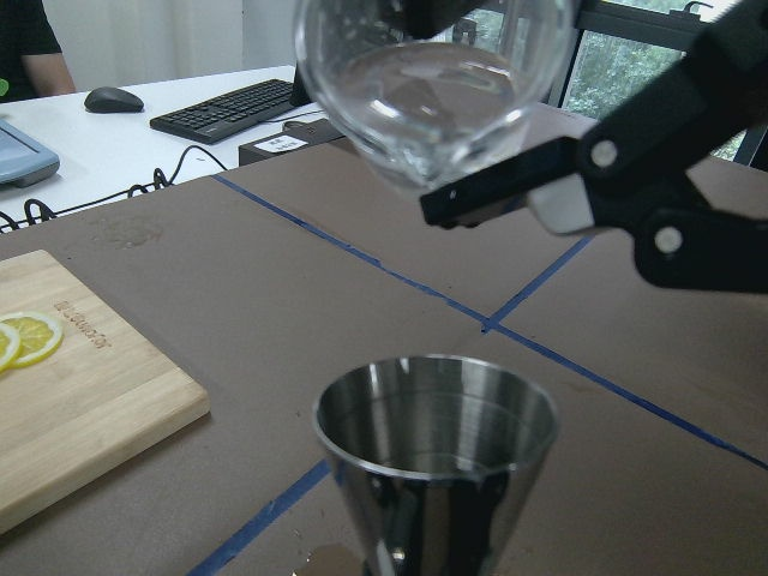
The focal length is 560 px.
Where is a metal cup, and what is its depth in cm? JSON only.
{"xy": [438, 441], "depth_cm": 13.5}
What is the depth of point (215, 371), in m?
0.41
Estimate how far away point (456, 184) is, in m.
0.13
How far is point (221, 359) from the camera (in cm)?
42.3
